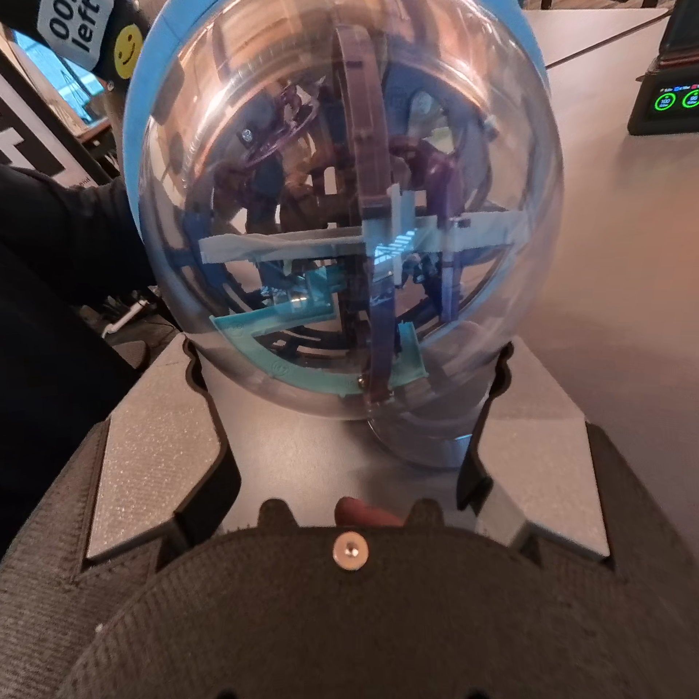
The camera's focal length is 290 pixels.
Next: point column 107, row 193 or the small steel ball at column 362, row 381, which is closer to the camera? small steel ball at column 362, row 381
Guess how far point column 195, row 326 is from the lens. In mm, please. 96
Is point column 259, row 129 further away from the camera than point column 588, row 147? no
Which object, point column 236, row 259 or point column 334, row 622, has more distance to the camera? point column 236, row 259
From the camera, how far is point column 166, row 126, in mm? 80
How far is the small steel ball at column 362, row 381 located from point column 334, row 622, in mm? 61
